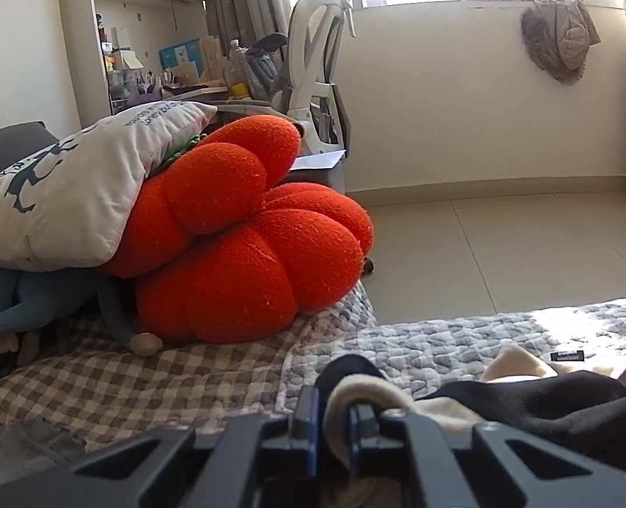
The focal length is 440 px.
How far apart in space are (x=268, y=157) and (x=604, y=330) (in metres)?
0.461

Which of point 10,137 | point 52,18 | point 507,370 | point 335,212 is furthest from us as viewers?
point 52,18

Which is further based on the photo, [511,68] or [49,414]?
[511,68]

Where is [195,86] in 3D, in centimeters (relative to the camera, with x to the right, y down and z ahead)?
(-35.7, -51.3, 122.8)

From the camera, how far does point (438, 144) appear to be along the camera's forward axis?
2.178m

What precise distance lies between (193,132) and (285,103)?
663 millimetres

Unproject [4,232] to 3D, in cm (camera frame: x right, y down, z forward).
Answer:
(-42.5, -3.9, 49.0)

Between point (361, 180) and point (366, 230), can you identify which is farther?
point (361, 180)

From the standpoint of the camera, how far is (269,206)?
2.042ft

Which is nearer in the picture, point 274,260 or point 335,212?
point 274,260

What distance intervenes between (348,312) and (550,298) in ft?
2.891

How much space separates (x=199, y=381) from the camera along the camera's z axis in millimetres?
457

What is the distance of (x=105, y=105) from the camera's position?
1.221m

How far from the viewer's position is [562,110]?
76.53 inches

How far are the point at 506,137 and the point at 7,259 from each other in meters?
2.223

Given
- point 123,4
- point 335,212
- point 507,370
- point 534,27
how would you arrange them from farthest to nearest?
point 534,27
point 123,4
point 335,212
point 507,370

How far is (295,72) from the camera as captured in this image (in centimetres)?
120.8

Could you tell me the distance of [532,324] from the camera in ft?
1.461

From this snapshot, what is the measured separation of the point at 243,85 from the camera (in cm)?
134.3

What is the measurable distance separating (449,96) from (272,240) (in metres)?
1.887

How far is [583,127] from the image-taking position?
1945 millimetres

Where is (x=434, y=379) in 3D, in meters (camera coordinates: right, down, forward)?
(0.117, 0.120, 0.395)

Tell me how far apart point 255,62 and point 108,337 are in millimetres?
1060
